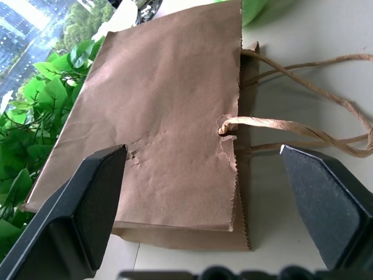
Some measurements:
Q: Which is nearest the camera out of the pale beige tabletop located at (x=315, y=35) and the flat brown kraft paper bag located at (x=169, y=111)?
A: flat brown kraft paper bag
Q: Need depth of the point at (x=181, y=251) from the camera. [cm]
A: 17.8
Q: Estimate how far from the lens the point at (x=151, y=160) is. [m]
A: 0.157
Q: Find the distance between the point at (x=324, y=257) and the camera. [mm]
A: 71
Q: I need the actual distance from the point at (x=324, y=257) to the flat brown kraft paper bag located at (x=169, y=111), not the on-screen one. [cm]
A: 12.9
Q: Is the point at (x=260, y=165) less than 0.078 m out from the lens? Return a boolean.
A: False
